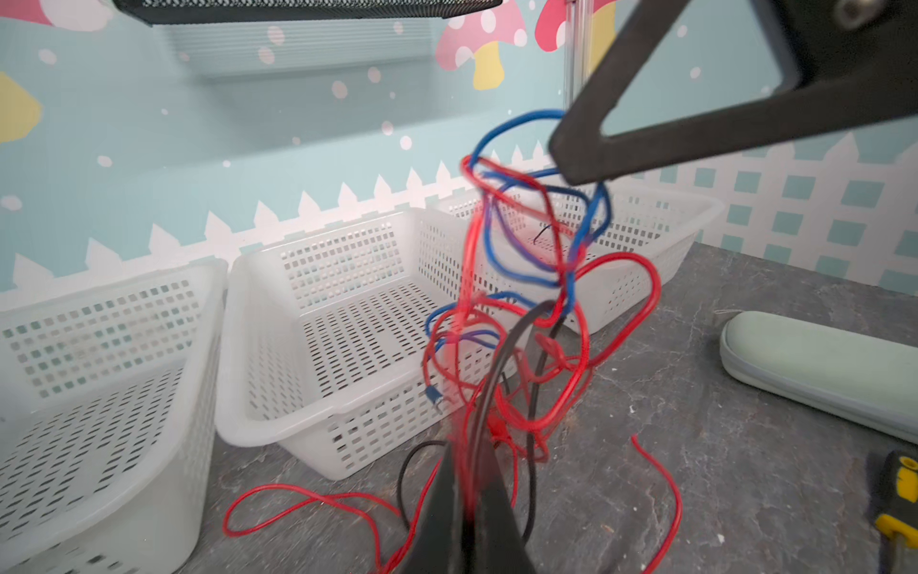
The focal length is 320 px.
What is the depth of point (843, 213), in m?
0.427
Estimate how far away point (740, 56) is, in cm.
46.3
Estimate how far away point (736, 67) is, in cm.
47.0
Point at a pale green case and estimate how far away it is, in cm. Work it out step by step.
Pixel: (846, 373)
Edges: (813, 406), (840, 330)
Size in pixels = sqrt((840 - 813)^2 + (406 - 330)^2) = 81 px
Physical size ≈ 6.7 cm
Distance = focal length * physical size / size in pixels = 320 * 6.7 / 81 = 26.5 cm
